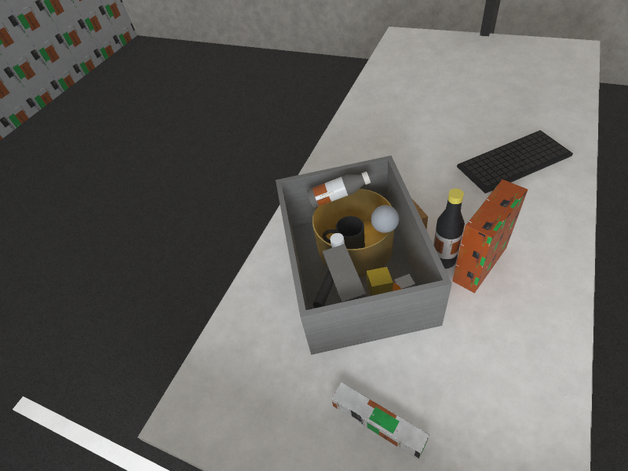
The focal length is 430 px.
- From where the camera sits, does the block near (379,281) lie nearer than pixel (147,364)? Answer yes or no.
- yes
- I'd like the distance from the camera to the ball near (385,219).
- 37.5 inches
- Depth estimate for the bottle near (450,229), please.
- 37.1 inches
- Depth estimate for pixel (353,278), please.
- 35.3 inches
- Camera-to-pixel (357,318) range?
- 33.9 inches
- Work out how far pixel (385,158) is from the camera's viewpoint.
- 42.5 inches
